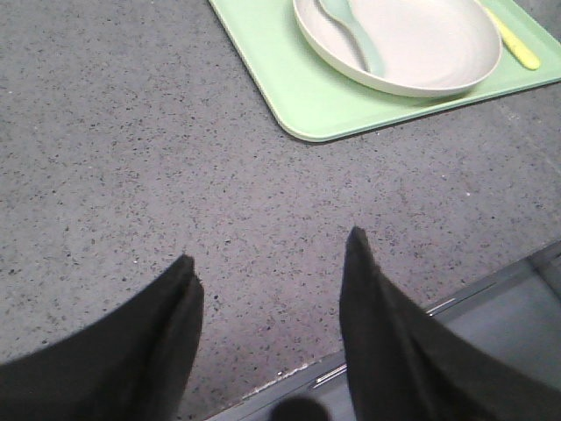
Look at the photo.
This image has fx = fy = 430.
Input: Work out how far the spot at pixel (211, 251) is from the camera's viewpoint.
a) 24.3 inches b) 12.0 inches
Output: b) 12.0 inches
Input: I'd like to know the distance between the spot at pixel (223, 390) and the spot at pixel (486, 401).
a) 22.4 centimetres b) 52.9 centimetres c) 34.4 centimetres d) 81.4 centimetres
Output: a) 22.4 centimetres
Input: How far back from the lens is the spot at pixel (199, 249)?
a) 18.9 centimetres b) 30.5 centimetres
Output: b) 30.5 centimetres
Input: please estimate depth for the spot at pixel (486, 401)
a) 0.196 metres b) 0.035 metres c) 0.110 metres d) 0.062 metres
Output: d) 0.062 metres
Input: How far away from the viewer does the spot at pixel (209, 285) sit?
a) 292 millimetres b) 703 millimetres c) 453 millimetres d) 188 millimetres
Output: a) 292 millimetres
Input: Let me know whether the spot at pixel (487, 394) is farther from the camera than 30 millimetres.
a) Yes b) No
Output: a) Yes
